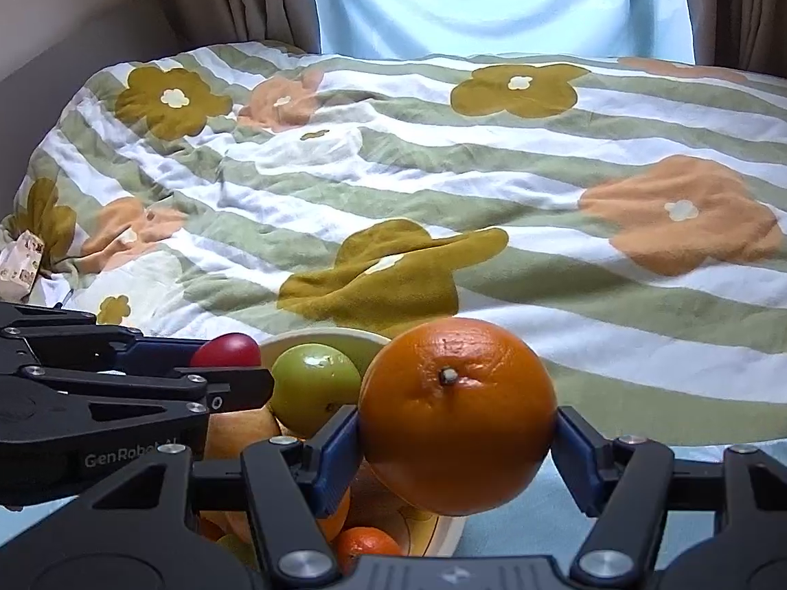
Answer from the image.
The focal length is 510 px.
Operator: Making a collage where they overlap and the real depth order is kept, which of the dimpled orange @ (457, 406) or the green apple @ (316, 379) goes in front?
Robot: The dimpled orange
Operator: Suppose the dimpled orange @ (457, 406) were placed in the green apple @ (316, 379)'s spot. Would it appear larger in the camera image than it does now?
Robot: No
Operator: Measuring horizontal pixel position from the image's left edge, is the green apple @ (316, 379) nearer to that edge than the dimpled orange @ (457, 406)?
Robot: Yes
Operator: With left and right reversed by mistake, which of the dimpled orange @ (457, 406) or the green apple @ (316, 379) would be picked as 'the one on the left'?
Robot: The dimpled orange
